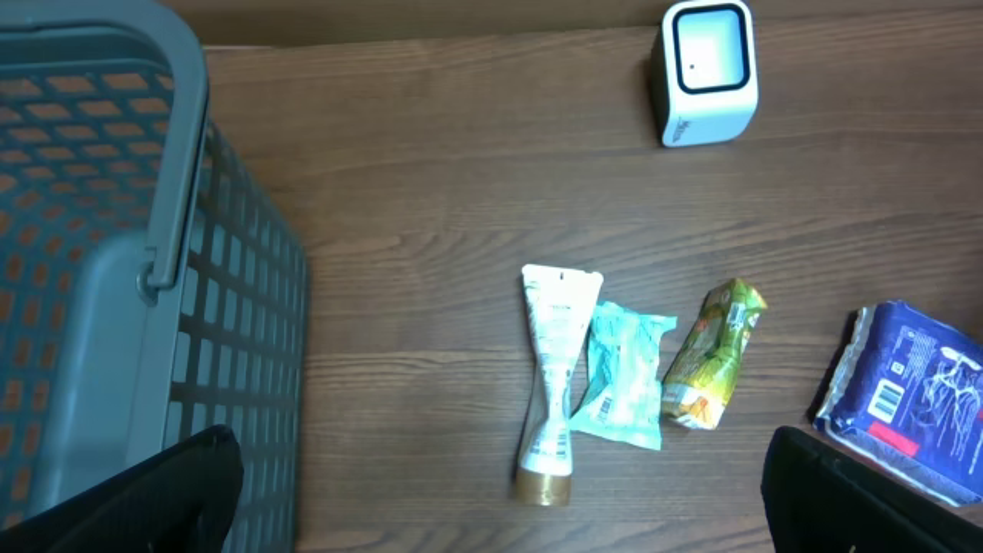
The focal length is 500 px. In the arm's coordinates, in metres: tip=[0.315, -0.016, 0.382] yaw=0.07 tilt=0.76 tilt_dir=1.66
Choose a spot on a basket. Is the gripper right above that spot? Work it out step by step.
Basket: at (155, 266)
Where the gripper would land: (498, 436)
Gap right in the picture ≈ -0.156 m
Gap up in the picture ≈ 0.074 m
Picture right, in the arm's axes = (cos(yaw), sin(yaw)) = (cos(0.07), sin(0.07)) = (0.998, 0.070)
Picture up, in the arm's axes = (-sin(yaw), cos(yaw)) = (-0.070, 0.998)
Move = gap right × picture right + gap up × picture up = -0.156 × (0.998, 0.070) + 0.074 × (-0.070, 0.998) = (-0.161, 0.063) m
Target = tip + move = (0.315, -0.016) + (-0.161, 0.063) = (0.154, 0.047) m
Distance to move = √((-0.161)² + 0.063²) = 0.173 m
Lined up (within 0.02 m)? 0.173 ≥ 0.02, so no
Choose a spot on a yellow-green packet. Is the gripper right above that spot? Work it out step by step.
Yellow-green packet: at (701, 377)
Where the gripper would land: (498, 436)
Gap right in the picture ≈ 0.173 m
Gap up in the picture ≈ 0.051 m
Picture right, in the arm's axes = (cos(yaw), sin(yaw)) = (cos(0.07), sin(0.07)) = (0.998, 0.070)
Picture up, in the arm's axes = (-sin(yaw), cos(yaw)) = (-0.070, 0.998)
Move = gap right × picture right + gap up × picture up = 0.173 × (0.998, 0.070) + 0.051 × (-0.070, 0.998) = (0.169, 0.063) m
Target = tip + move = (0.315, -0.016) + (0.169, 0.063) = (0.484, 0.047) m
Distance to move = √(0.169² + 0.063²) = 0.180 m
Lined up (within 0.02 m)? 0.180 ≥ 0.02, so no
